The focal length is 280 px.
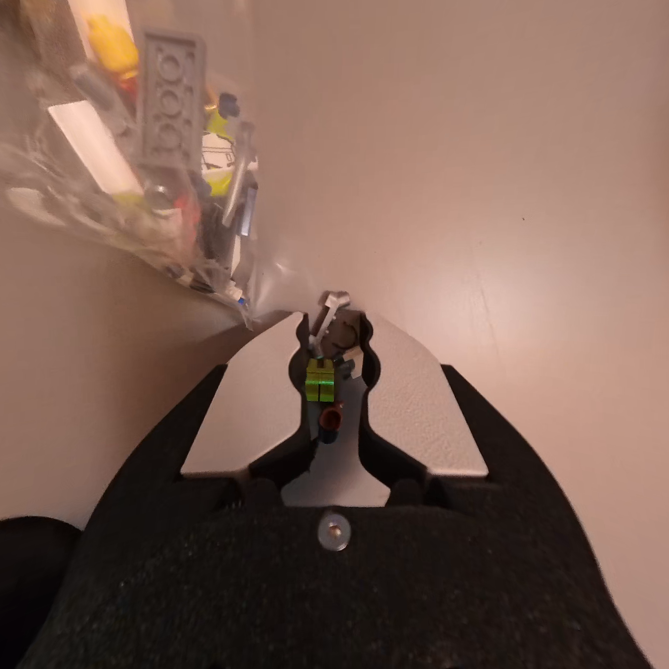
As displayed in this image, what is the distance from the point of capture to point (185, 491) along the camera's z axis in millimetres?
59

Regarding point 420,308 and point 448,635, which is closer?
point 448,635

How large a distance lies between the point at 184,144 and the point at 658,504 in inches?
11.40

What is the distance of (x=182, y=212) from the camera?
80 millimetres

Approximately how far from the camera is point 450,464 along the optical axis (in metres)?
0.06

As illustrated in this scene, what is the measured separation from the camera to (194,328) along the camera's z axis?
14.7cm

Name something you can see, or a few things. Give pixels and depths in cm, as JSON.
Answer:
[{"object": "grey stick", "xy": [327, 318], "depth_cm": 14.4}]

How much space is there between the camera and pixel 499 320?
0.491 ft

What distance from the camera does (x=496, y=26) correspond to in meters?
0.13

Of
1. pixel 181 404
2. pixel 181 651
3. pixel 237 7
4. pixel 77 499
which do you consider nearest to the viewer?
pixel 181 651

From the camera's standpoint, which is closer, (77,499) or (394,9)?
(394,9)

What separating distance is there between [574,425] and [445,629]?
168mm

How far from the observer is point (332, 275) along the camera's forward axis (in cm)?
14.5

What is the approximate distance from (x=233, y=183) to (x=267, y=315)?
0.227 ft

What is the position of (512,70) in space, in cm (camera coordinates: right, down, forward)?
(8.5, -12.6, 13.4)

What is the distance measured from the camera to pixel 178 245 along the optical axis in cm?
8.3

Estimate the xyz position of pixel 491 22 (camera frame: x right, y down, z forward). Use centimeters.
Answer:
(7.3, -14.5, 13.1)

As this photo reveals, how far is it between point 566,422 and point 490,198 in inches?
5.11
